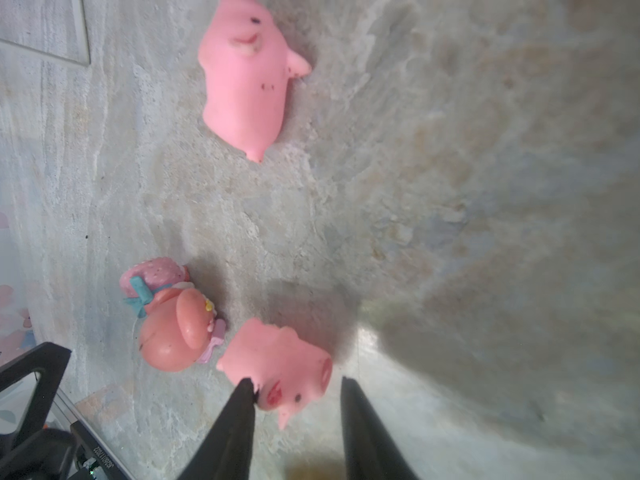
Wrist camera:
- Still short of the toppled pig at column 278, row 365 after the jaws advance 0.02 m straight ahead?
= No.
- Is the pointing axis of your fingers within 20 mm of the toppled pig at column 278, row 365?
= Yes.
